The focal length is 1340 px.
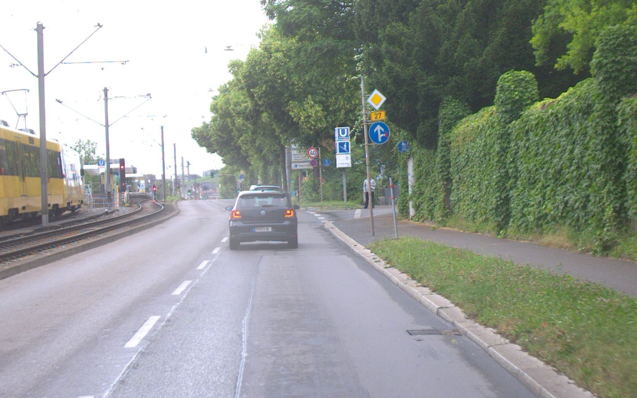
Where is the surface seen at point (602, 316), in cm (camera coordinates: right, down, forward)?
(263, 108, 1248)

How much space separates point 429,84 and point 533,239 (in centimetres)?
1123

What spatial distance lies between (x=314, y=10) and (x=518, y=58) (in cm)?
1295

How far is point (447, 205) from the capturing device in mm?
39954

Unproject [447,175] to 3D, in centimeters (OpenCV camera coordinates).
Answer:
(386, -69, 4022)

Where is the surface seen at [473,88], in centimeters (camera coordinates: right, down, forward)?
(440, -310, 3809)

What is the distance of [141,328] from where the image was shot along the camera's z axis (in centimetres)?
1471

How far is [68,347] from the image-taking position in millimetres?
13146

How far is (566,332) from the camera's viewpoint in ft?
38.0

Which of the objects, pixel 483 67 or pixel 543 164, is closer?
pixel 543 164

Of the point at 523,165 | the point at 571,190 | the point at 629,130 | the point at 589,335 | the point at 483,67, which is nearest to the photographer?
the point at 589,335

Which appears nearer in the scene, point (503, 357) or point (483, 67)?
point (503, 357)

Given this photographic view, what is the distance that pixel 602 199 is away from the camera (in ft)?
74.4

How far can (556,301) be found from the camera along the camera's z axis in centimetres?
1405

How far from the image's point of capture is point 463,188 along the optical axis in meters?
37.7

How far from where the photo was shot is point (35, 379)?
11.0 m

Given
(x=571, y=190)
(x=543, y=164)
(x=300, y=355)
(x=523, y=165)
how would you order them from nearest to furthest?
(x=300, y=355) < (x=571, y=190) < (x=543, y=164) < (x=523, y=165)

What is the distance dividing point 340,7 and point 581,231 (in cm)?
2963

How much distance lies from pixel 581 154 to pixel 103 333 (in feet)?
40.2

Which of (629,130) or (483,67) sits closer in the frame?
(629,130)

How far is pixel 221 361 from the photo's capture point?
1214 cm

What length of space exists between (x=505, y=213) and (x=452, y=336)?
1643 centimetres

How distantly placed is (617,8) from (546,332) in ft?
84.0
